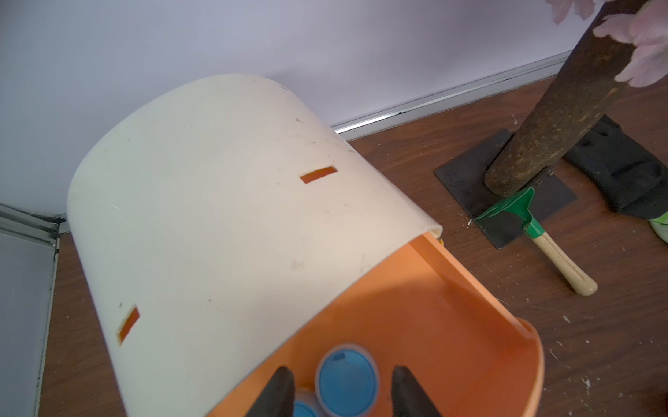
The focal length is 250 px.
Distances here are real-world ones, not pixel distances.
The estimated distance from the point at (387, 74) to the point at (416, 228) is 338 mm.
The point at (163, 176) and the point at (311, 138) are 85 mm apart.
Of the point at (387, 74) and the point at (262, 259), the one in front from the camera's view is the point at (262, 259).
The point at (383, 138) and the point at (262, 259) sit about 371 mm from each other.
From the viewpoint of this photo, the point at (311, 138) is 157 mm away.
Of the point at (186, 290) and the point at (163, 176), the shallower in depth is the point at (186, 290).
